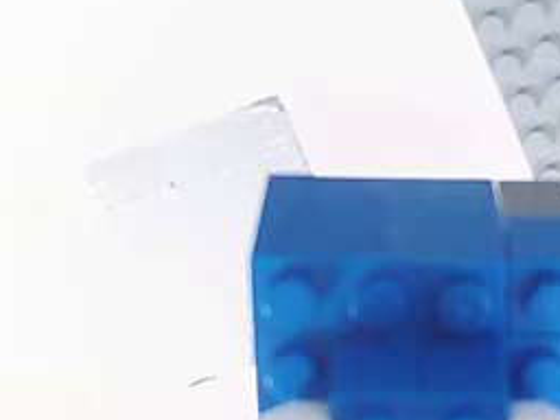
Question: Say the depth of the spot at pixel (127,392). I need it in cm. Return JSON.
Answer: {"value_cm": 28.9}

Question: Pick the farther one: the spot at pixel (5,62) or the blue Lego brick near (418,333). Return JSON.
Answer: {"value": "spot at pixel (5,62)"}

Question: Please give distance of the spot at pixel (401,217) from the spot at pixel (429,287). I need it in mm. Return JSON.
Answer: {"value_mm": 9}

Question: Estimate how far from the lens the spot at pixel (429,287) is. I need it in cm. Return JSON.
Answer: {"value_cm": 11.0}

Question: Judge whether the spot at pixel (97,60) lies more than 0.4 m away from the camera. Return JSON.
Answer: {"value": false}

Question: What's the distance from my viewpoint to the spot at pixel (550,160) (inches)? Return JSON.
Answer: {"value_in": 9.1}

